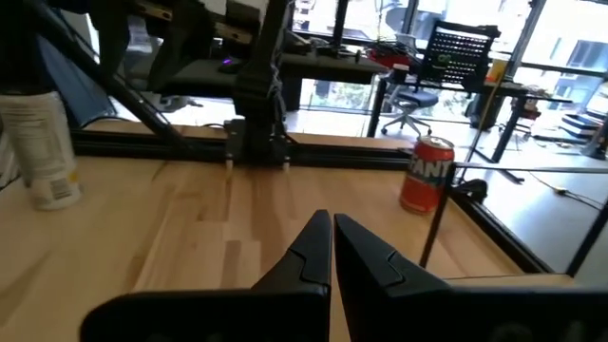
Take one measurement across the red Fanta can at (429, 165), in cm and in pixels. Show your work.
Actual span: about 12.8 cm
Edge pixels: (415, 212), (438, 138)
Apparent span = sqrt((438 - 415)^2 + (212 - 138)^2) = 77 px
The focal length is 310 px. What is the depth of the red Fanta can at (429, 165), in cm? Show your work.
Distance from the camera = focal length * actual span / apparent span = 310 * 12.8 / 77 = 51.5 cm
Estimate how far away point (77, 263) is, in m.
0.339
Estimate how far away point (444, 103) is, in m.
3.774
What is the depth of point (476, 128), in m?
3.832
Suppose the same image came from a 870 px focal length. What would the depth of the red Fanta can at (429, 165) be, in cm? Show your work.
Distance from the camera = focal length * actual span / apparent span = 870 * 12.8 / 77 = 144.6 cm
